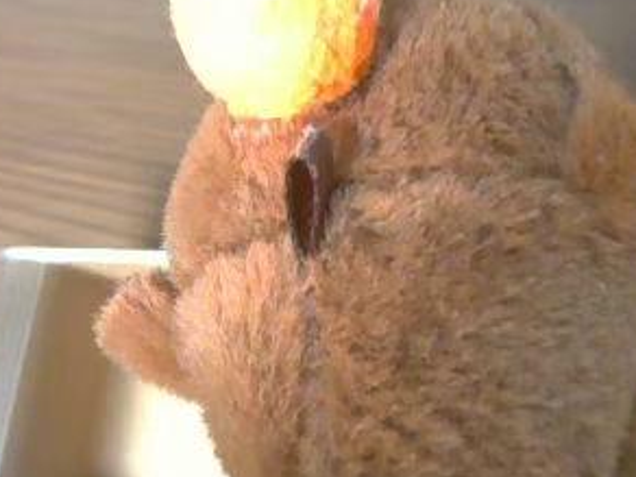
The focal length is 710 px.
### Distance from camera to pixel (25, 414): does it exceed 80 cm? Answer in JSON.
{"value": false}

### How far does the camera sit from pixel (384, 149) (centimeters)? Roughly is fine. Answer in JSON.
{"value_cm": 7}

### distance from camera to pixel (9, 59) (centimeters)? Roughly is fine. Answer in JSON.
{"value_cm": 53}

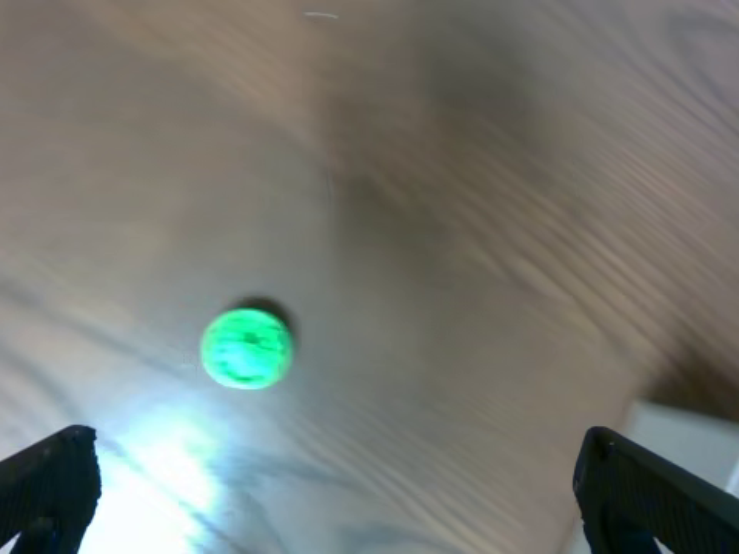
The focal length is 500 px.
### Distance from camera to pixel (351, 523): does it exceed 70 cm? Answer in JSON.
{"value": false}

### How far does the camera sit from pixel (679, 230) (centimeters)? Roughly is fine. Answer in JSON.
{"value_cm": 40}

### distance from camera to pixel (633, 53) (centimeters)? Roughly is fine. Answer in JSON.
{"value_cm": 41}

